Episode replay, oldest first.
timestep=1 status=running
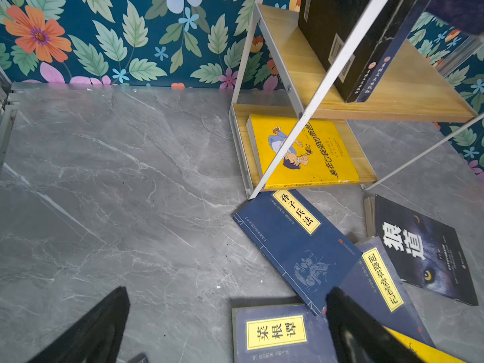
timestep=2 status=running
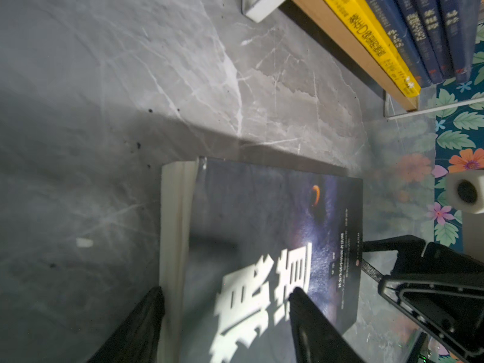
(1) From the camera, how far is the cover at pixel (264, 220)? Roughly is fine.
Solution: 11 cm.
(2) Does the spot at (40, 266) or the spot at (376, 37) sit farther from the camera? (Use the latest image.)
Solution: The spot at (376, 37).
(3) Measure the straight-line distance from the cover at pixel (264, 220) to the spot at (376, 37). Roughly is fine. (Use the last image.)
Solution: 16 cm.
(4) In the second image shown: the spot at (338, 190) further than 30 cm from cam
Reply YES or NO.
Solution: NO.
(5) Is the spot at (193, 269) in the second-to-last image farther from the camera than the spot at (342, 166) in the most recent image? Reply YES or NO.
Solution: YES.
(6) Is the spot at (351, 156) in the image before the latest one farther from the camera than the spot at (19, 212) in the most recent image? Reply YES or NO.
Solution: YES.
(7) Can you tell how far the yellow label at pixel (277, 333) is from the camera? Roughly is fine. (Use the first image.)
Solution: 29 cm.
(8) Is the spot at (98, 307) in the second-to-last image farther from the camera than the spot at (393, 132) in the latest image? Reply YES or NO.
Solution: NO.
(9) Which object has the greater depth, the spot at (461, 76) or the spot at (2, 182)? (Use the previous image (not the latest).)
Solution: The spot at (461, 76).
